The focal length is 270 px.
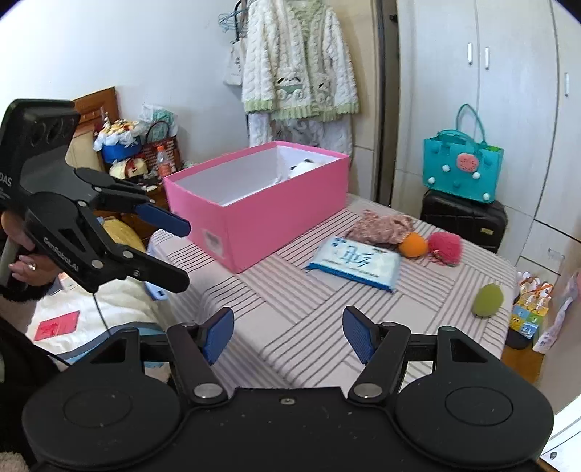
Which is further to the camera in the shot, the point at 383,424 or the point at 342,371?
the point at 342,371

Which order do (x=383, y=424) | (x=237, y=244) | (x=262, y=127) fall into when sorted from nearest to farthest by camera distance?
(x=383, y=424) → (x=237, y=244) → (x=262, y=127)

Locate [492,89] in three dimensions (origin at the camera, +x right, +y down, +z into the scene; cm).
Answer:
(79.6, -63.1, 67.0)

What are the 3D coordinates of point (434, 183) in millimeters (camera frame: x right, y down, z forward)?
(570, -266, 911)

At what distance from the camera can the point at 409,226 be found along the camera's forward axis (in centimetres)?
39.4

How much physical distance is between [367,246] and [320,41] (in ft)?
3.680

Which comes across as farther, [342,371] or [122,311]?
[122,311]

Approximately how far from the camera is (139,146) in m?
1.167

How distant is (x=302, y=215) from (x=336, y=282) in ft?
0.447

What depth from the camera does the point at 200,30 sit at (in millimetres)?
1129

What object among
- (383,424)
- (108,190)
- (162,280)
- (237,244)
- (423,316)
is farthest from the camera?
(237,244)

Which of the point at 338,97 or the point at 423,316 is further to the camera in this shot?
the point at 338,97

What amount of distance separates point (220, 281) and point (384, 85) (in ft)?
2.979

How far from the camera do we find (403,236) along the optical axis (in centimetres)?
39.4

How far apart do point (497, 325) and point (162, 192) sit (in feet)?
4.242

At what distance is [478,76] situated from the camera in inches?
26.97

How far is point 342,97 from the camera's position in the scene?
3.686ft

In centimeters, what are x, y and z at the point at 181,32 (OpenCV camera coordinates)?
(-60.3, -125.6, 107.5)

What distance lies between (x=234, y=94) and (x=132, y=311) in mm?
1454

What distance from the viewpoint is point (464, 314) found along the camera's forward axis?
30.1 centimetres

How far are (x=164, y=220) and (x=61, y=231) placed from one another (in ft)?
0.404

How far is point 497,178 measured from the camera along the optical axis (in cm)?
72.5

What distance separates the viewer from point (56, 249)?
0.397 feet
